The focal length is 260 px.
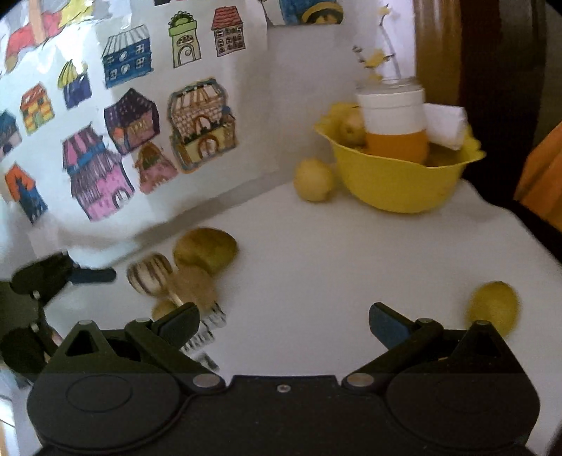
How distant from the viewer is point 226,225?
344 mm

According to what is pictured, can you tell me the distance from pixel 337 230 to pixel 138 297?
0.25 meters

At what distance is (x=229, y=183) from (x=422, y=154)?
25.0 cm

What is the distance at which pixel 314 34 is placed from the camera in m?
0.27

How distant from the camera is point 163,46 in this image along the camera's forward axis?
0.20m

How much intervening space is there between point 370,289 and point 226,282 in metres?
0.15

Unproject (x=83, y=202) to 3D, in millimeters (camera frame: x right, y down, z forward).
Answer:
(-241, -47, 244)

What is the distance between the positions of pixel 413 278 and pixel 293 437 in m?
0.25

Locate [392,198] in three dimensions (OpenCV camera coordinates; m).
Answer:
(0.126, -0.050, 0.284)

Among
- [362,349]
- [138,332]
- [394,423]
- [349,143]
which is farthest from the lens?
[349,143]

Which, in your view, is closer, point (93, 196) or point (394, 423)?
point (394, 423)

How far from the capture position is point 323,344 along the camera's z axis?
215 millimetres

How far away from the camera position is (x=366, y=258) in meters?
0.28

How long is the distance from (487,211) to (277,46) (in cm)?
36.5

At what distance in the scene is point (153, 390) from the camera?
1.87 inches

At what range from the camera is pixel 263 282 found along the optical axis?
27.1 centimetres

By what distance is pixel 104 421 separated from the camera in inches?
1.35

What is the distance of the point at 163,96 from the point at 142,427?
11.68 inches

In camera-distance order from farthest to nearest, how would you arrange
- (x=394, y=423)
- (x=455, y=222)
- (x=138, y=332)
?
(x=455, y=222)
(x=138, y=332)
(x=394, y=423)

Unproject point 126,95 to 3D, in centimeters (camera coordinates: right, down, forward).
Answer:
(-16.6, -15.5, 20.8)

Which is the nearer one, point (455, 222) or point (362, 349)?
point (362, 349)

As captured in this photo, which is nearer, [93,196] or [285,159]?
[93,196]

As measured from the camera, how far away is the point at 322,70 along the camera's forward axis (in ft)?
1.02
